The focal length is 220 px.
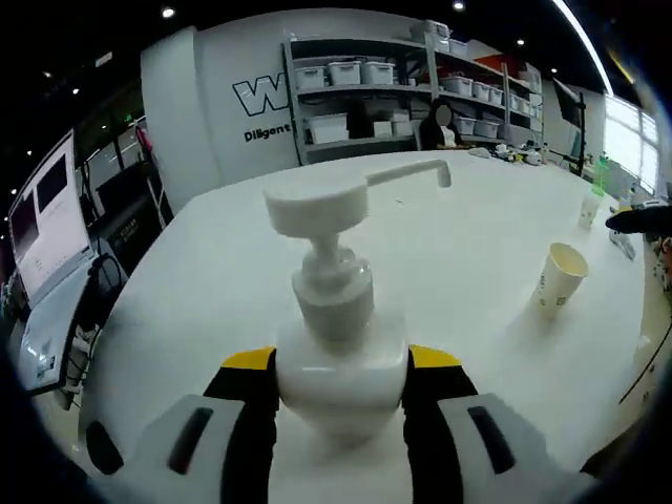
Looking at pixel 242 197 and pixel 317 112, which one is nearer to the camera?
pixel 242 197

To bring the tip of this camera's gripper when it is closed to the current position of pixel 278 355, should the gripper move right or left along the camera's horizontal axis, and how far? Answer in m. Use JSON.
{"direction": "left", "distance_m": 0.026}

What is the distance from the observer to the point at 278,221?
0.206ft

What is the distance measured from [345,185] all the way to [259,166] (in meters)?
2.752

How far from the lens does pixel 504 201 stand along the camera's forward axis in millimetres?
486

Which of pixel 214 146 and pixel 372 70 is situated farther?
pixel 214 146

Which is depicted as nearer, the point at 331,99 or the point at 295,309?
the point at 295,309

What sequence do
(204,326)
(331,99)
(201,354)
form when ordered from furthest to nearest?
(331,99) > (204,326) > (201,354)

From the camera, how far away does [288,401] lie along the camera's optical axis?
0.284 feet

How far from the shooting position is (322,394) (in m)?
0.082

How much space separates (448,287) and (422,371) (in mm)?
226

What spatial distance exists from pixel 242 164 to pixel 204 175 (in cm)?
49.8

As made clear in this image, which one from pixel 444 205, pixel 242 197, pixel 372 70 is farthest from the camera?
pixel 372 70

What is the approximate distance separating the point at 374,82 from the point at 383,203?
201.8 cm

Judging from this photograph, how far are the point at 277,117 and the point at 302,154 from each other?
0.684 metres

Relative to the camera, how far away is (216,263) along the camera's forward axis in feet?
1.274

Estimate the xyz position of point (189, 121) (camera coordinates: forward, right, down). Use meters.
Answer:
(1.632, -1.613, -1.393)

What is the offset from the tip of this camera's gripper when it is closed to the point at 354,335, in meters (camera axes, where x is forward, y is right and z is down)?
(-0.036, 0.008, -0.016)

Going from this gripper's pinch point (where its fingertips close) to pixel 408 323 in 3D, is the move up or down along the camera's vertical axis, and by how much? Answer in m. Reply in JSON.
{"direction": "down", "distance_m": 0.032}

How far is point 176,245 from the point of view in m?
0.486

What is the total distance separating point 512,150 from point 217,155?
2822 millimetres

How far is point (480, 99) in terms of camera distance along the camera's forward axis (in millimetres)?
2025

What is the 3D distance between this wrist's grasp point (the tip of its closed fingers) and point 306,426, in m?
0.115

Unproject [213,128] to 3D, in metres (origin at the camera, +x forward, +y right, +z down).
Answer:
(1.962, -1.480, -1.434)

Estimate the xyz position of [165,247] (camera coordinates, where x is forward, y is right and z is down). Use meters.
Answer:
(0.491, -0.507, -0.015)

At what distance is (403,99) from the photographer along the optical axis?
7.890 ft

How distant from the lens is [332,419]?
8.8cm
